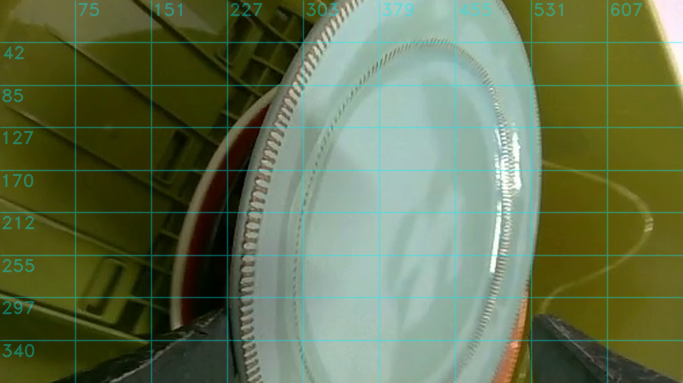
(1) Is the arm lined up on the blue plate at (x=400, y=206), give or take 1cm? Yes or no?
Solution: No.
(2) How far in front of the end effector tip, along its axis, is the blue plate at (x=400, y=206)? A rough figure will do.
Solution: About 7cm.
